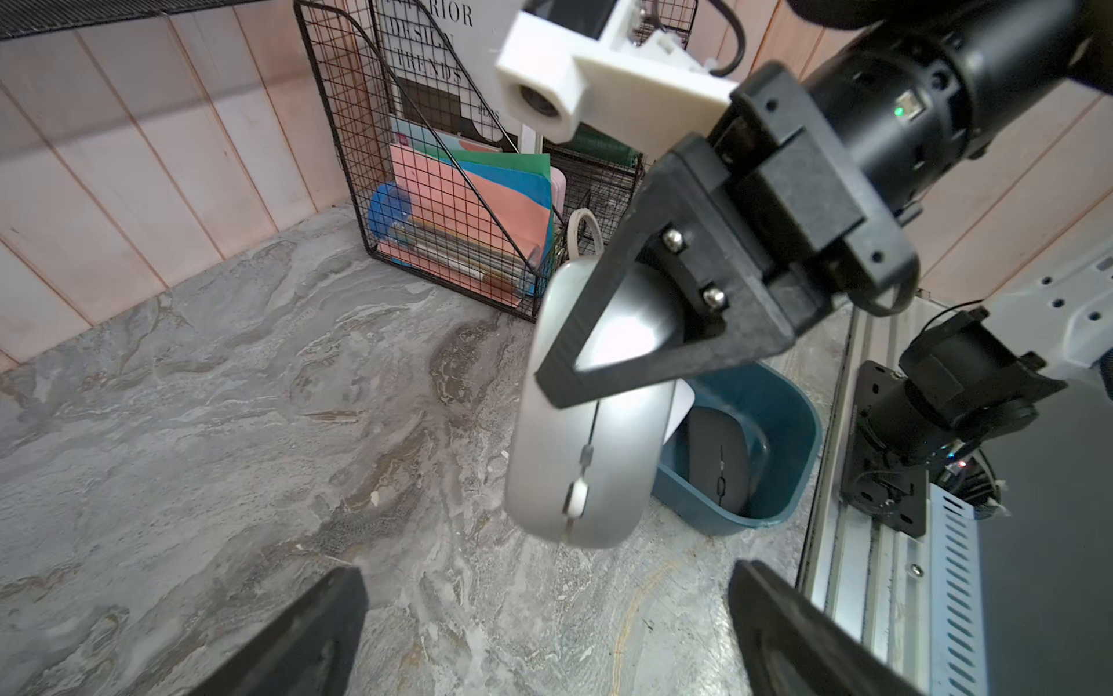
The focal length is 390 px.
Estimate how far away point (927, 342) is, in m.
0.351
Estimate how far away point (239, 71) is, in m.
0.448
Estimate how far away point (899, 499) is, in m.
0.367
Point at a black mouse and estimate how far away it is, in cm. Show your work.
Pixel: (716, 450)
Endpoints: (688, 461), (748, 459)
Size in pixels = √((748 - 688)² + (461 - 459)²) = 60 px
Actual size ≈ 5.6 cm
Distance = focal length × actual size / size in pixels = 390 × 5.6 / 60 = 36.4 cm
